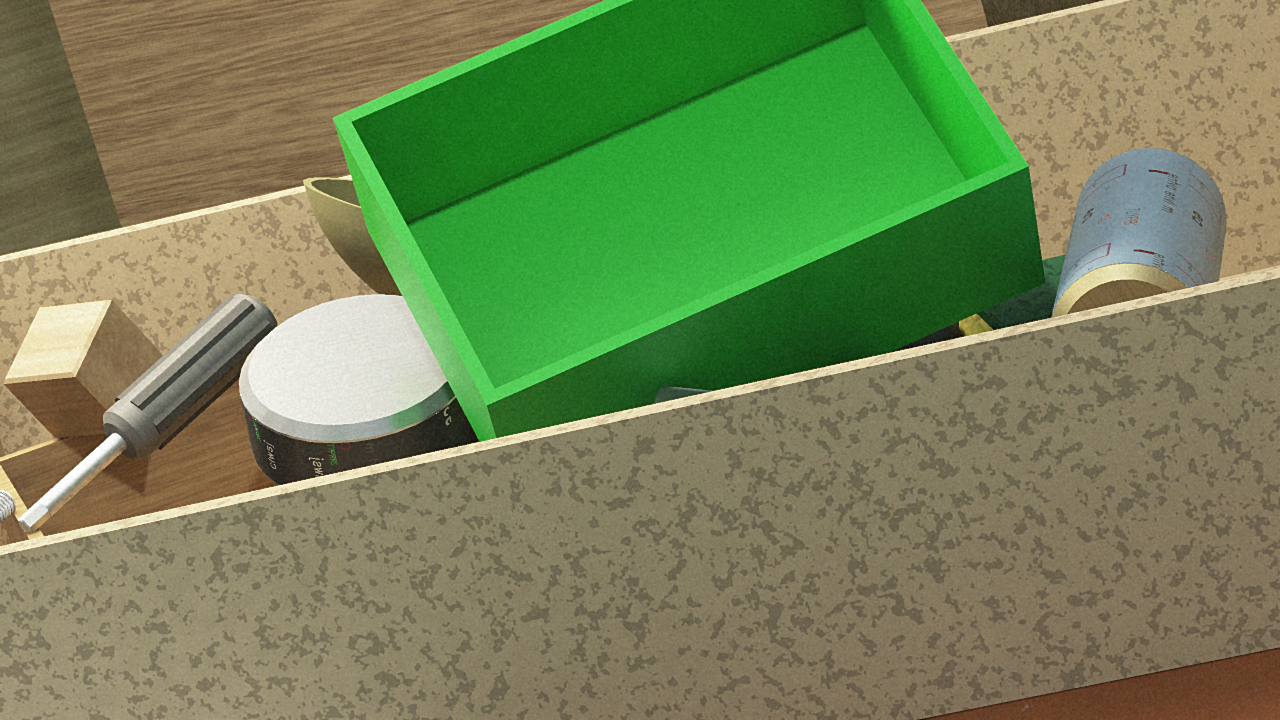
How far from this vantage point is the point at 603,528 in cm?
162.0

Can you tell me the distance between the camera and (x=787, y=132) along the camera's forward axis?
178.3 cm

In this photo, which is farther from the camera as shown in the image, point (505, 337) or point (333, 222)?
point (333, 222)

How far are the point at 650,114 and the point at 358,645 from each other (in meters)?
0.25

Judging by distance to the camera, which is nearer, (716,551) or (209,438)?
(716,551)

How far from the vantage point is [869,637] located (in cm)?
161.8

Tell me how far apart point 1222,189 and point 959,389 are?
0.40 metres

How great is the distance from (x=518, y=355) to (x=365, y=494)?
0.426 ft

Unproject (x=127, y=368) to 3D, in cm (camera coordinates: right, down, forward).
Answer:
(-19.6, 0.3, 193.2)

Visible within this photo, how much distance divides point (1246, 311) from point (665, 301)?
10.10 inches

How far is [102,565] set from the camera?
1.65 meters

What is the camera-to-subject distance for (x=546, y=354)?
5.710 ft

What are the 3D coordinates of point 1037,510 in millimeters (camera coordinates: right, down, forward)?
(126, 48, 1595)

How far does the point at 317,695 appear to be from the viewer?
1656 mm

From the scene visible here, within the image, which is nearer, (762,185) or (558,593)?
(558,593)

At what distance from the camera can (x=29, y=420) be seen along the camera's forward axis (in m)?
2.07

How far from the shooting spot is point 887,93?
1.79 meters
